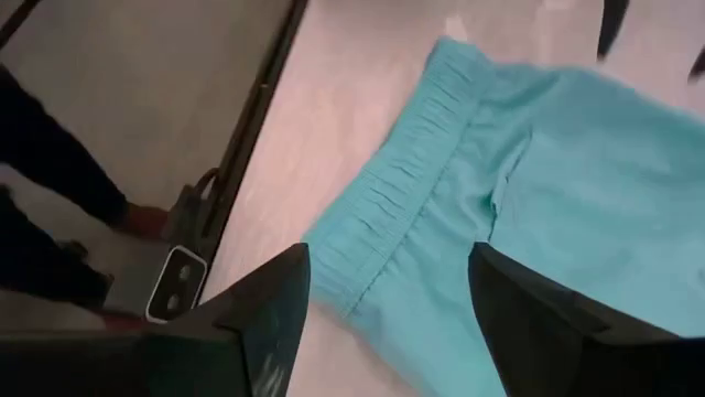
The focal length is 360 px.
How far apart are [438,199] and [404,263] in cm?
5.2

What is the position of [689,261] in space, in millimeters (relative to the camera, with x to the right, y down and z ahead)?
(224, 42, 238)

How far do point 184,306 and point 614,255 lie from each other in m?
0.279

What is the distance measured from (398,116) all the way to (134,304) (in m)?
0.222

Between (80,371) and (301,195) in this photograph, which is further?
(301,195)

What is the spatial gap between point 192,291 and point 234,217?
0.193 ft

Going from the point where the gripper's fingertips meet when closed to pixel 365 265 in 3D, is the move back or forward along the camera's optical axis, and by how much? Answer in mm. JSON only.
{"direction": "forward", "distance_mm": 134}

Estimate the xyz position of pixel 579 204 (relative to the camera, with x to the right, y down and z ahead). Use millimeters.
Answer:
(160, 3, 254)

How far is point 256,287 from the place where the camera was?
2.94 inches

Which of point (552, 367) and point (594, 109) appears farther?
point (594, 109)

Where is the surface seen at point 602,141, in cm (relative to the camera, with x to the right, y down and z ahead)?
(18.8, -4.4, 27.1)

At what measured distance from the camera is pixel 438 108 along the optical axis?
288 millimetres

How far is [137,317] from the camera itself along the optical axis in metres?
0.189

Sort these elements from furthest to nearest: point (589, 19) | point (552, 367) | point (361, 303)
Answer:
point (589, 19)
point (361, 303)
point (552, 367)

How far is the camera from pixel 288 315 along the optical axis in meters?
0.081

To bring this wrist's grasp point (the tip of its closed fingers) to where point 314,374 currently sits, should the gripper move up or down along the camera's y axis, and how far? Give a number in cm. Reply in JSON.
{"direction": "down", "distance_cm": 8.6}

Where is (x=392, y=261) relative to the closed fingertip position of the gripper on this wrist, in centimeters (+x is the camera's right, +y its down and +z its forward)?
(1.5, 2.4, 13.6)

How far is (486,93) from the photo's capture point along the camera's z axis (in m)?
0.293

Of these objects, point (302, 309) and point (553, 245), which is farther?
point (553, 245)

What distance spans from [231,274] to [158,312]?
5.3 cm

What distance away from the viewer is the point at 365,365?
217mm

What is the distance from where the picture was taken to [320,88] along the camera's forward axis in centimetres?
30.2

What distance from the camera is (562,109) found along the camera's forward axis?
0.285 metres

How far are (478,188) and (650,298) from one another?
12.8 cm

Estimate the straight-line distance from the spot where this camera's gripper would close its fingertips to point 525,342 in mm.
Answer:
44

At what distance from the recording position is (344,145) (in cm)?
28.2

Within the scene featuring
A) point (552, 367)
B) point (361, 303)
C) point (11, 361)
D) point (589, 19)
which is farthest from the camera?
point (589, 19)
